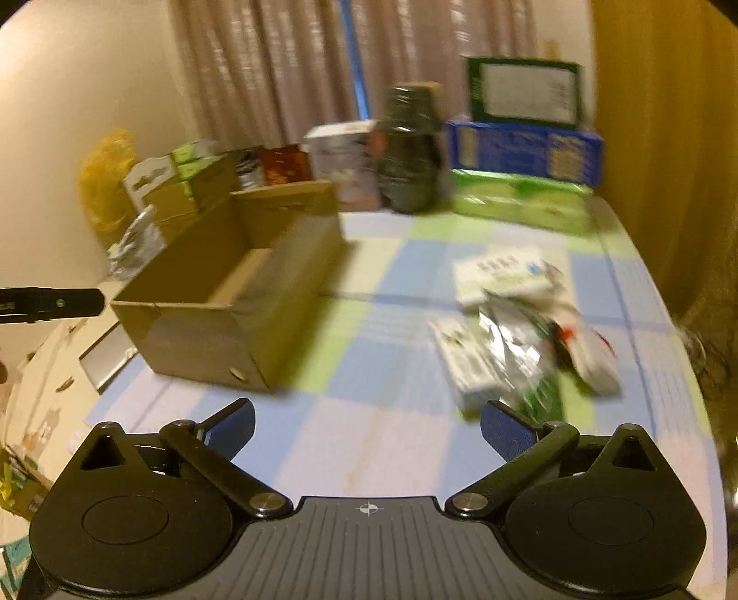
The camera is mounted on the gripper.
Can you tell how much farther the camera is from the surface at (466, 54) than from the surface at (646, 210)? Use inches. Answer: 19.2
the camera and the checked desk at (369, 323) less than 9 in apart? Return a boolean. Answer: false
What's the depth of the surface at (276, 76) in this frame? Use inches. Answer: 53.6
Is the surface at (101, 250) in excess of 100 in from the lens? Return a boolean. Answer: false
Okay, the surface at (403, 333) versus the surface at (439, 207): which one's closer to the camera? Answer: surface at (403, 333)
